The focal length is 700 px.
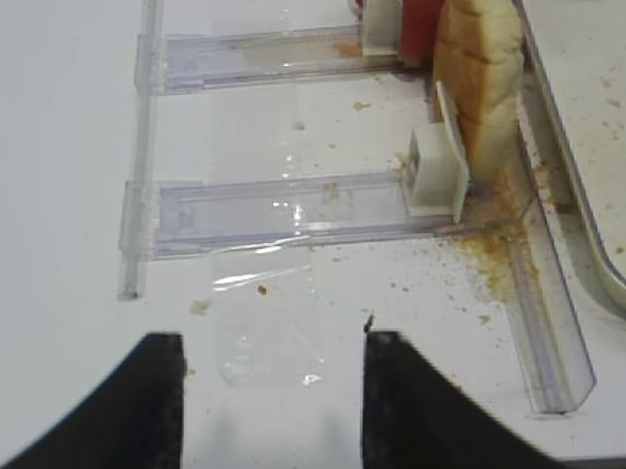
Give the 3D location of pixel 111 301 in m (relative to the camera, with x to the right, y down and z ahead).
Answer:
(-0.088, 0.029, 0.303)

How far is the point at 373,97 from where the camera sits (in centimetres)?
36.1

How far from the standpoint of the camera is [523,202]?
0.316 metres

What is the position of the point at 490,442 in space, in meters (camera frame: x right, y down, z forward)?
(0.020, 0.024, 0.084)

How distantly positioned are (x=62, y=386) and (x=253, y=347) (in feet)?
0.259

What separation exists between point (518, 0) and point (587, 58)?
4.9 centimetres

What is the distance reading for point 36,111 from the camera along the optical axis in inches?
14.25

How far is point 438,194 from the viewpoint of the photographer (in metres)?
0.302

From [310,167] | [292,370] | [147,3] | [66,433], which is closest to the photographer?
[66,433]

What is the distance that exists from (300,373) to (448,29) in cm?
15.6

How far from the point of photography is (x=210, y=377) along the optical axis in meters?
0.283

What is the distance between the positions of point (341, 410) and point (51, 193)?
0.173 m

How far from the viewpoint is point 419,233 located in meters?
0.314

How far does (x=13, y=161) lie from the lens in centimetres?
34.5

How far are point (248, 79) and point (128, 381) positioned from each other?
295 millimetres

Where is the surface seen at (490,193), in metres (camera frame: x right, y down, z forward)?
(0.079, -0.018, 0.320)

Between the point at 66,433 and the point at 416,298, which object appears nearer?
the point at 66,433

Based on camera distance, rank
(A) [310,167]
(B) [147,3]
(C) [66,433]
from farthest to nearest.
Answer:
(B) [147,3], (A) [310,167], (C) [66,433]

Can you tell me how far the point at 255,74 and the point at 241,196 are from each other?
0.262 ft

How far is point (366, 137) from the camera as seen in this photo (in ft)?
1.139

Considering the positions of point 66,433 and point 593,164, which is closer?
point 66,433

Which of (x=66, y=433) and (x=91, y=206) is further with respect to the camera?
(x=91, y=206)

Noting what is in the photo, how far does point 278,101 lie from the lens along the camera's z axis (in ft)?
1.190
